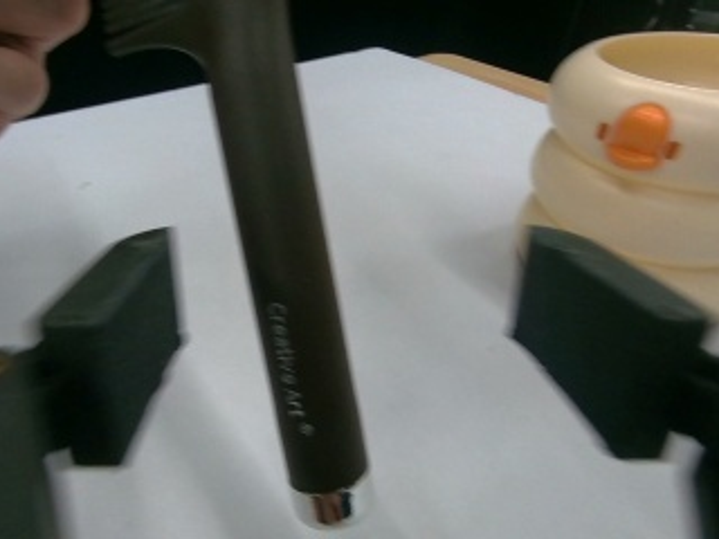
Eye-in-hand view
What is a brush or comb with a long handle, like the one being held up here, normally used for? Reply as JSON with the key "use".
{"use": "brushing or combing hair"}
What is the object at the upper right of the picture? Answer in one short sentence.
It is a cream-coloured, rounded, tiered container with an open top and an orange beak-like decoration.
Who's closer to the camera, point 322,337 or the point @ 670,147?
point 322,337
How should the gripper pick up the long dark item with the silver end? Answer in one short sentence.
Close the jaws gently around the middle of its straight handle and keep it steady so it doesn't twist.
